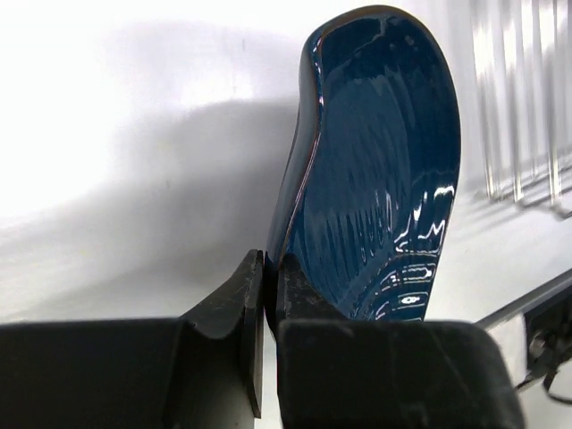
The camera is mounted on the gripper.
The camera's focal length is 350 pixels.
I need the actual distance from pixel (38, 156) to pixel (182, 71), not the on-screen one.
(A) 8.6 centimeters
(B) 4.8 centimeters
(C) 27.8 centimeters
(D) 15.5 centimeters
(A)
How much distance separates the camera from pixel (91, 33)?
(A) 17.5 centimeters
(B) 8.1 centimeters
(A)
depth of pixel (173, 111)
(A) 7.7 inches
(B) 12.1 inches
(A)
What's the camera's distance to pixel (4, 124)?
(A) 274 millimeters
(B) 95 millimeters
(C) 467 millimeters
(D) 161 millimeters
(D)
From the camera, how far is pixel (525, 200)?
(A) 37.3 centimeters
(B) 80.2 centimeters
(A)
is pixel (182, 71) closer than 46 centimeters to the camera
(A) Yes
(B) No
(A)
